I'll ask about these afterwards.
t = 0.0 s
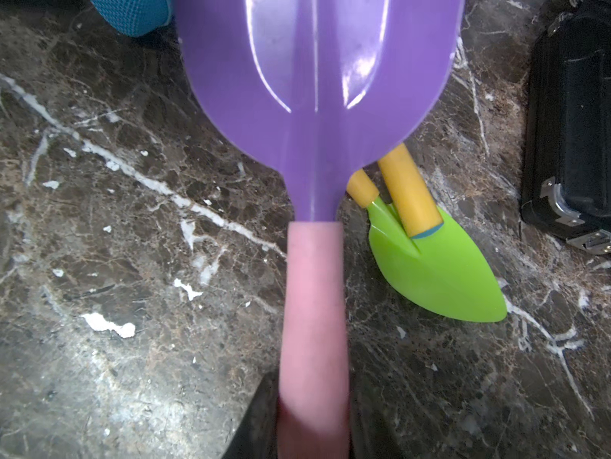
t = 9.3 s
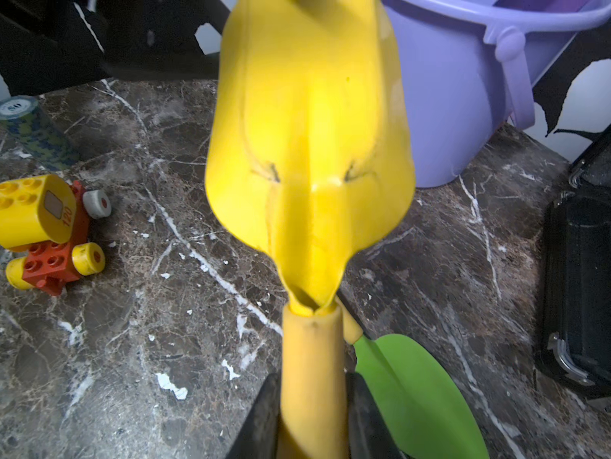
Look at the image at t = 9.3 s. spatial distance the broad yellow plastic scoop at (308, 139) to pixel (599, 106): 52.5 centimeters.
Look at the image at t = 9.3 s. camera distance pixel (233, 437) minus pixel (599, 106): -17.3 centimeters.
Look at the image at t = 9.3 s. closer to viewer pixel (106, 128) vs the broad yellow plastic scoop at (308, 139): The broad yellow plastic scoop at (308, 139).
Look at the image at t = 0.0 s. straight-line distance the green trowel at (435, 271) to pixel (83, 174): 24.8 centimeters.
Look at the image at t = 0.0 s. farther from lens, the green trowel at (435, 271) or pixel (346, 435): The green trowel at (435, 271).
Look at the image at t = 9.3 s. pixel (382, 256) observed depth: 27.4 centimeters.
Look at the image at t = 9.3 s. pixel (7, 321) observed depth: 22.3 centimeters.
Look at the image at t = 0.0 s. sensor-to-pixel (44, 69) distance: 19.0 centimeters.
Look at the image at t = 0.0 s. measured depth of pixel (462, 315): 16.9 centimeters.
